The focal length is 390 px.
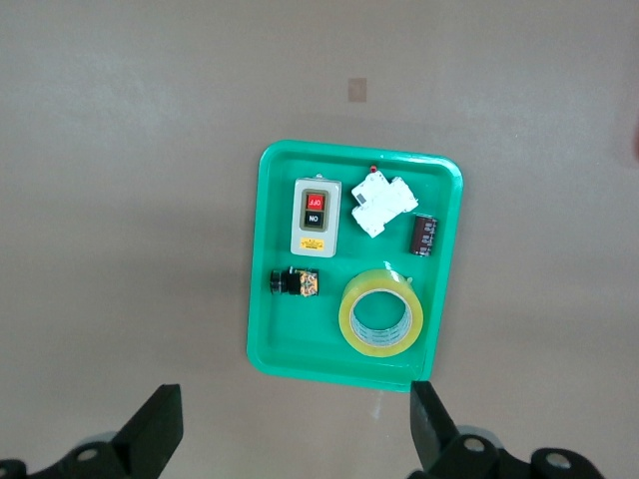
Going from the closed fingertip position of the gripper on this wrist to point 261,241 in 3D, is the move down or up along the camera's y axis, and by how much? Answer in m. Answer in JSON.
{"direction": "up", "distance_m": 0.065}

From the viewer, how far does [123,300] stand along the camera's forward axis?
0.587 meters

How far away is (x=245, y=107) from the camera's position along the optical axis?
0.516 m

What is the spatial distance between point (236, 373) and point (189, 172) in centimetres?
31.2

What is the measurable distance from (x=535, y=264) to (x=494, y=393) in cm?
20.3

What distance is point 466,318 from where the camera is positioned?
553mm

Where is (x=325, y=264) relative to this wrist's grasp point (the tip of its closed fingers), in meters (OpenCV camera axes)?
(0.015, -0.032, 0.390)

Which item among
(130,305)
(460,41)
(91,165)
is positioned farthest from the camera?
(130,305)

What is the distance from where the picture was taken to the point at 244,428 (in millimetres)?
617

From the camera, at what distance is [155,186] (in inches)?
21.53

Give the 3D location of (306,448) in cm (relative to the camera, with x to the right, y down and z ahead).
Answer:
(-2.7, 32.8, 61.6)

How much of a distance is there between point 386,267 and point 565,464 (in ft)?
1.499

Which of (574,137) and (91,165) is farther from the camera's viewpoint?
(91,165)

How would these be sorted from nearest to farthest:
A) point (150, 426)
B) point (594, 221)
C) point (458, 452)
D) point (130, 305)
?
point (458, 452) → point (150, 426) → point (594, 221) → point (130, 305)

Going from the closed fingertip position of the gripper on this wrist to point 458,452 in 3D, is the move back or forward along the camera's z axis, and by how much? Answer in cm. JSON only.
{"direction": "back", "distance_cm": 6.3}

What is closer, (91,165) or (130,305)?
(91,165)

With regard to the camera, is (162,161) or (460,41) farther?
(162,161)

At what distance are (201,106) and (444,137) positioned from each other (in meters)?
0.327

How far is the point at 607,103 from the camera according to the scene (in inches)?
18.98

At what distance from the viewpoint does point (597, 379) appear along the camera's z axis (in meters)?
0.557

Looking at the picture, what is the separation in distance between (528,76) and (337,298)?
1.259 ft

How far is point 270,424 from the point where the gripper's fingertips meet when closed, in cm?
50.6

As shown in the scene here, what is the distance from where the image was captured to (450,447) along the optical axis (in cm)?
10.4

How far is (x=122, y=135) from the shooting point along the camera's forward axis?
1.758 feet

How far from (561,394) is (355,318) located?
32.5 centimetres

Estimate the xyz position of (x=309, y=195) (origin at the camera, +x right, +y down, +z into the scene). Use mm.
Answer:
(-17, -61, 488)

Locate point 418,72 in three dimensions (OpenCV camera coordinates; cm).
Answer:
(12.3, -21.9, 49.1)
